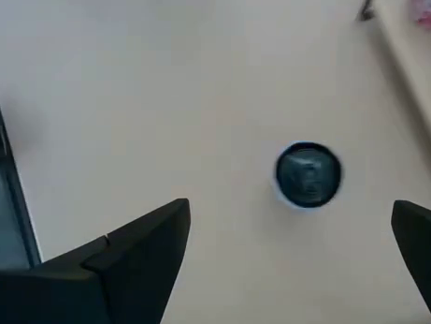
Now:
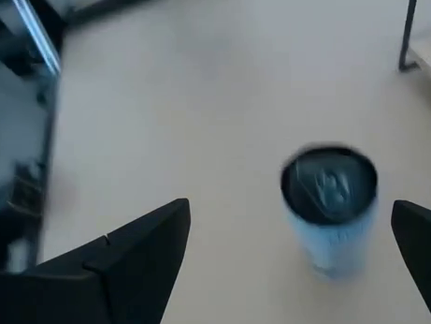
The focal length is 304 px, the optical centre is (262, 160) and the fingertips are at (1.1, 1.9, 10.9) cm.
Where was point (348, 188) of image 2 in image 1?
[322, 180]
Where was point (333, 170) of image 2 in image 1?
[313, 166]
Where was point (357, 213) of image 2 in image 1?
[327, 198]
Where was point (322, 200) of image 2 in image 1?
[304, 188]
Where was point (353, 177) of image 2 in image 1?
[326, 171]
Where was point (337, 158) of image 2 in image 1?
[316, 155]
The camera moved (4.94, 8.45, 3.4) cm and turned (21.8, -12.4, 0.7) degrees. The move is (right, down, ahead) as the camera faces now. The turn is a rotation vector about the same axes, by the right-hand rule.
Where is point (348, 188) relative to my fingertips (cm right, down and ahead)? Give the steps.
Match in image 1: (322, 180)
Lens distortion: small
Corrected for the turn = (322, 180) rotated by (-21.8, 12.4, -0.7) degrees = (408, 311)
Parallax in y = 311 − 188 = 123 px
Pixels from centre = 311 − 160 = 151 px
Depth = (focal length × move down − pixels from centre × move ahead) ÷ parallax = (304 × 8.45 − 151 × 3.4) ÷ 123 = (2568.8 − 513.4) ÷ 123 = 2055.4 ÷ 123 = 16.7 cm
Right of the camera = (x − centre x) × depth ÷ focal length = (348 − 262) × 16.7 ÷ 304 = 4.7 cm
Down from the camera = (y − centre y) × depth ÷ focal length = (188 − 160) × 16.7 ÷ 304 = 1.5 cm
From the fingertips = (right, down, depth) − fingertips = (4.7, 1.5, 16.7) − (1.1, 1.9, 10.9) = (3.6, -0.4, 5.8) cm
Between the fingers? no
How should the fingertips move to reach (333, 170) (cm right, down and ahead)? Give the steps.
Match in image 1: (313, 166)
Lens distortion: small
Corrected for the turn = (313, 166) rotated by (-21.8, 12.4, -0.7) degrees = (394, 293)
Parallax in y = 293 − 170 = 123 px
Pixels from centre = 293 − 160 = 133 px
Depth = (focal length × move down − pixels from centre × move ahead) ÷ parallax = (304 × 8.45 − 133 × 3.4) ÷ 123 = (2568.8 − 452.2) ÷ 123 = 2116.6 ÷ 123 = 17.2 cm
Right of the camera = (x − centre x) × depth ÷ focal length = (333 − 262) × 17.2 ÷ 304 = 4.0 cm
Down from the camera = (y − centre y) × depth ÷ focal length = (170 − 160) × 17.2 ÷ 304 = 0.6 cm
From the fingertips = (right, down, depth) − fingertips = (4.0, 0.6, 17.2) − (1.1, 1.9, 10.9) = (2.9, -1.3, 6.3) cm
Between the fingers? no
